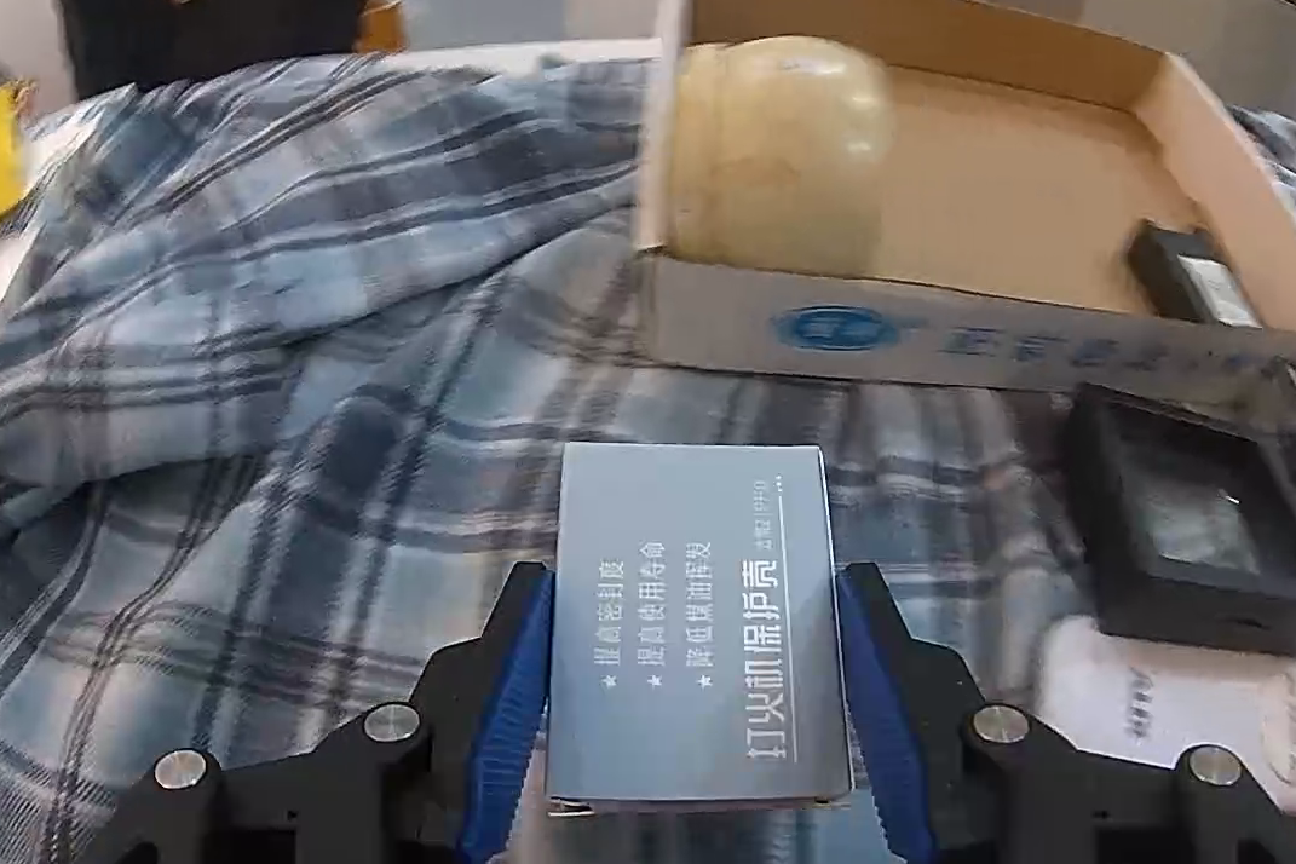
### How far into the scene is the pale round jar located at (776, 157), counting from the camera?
Its depth is about 15.4 cm.

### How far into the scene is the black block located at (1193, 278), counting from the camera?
Its depth is about 20.8 cm.

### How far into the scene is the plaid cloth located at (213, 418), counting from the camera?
Its depth is about 14.8 cm.

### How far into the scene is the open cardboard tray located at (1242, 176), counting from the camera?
Its depth is about 23.5 cm.

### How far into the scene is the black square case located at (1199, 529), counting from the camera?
Its depth is about 15.9 cm.

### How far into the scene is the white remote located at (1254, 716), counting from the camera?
Its depth is about 11.8 cm.

